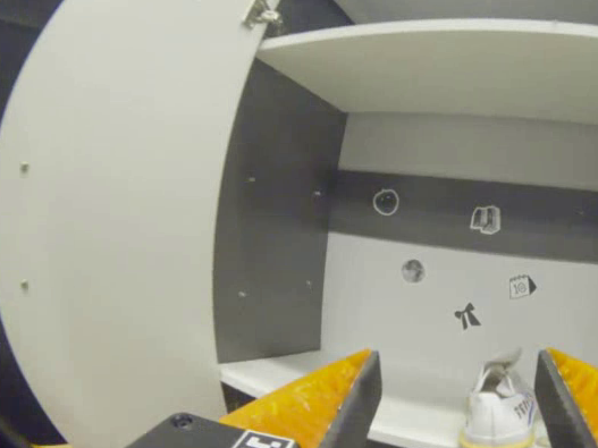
The camera is separated from the spot at pixel [557, 313] by 38 cm.
From where the picture was taken, the spot at pixel [219, 107] is about 39 cm away.
The real-world distance between the spot at pixel [219, 107] and the spot at pixel [430, 290] is approximately 40 cm.
Between the spot at pixel [336, 392] and the spot at pixel [481, 106], the one that comes first in depth is the spot at pixel [336, 392].
The spot at pixel [239, 219] sits 44 cm from the camera.
Between the spot at pixel [430, 290] and the spot at pixel [389, 436], the one lying at greater depth is the spot at pixel [430, 290].
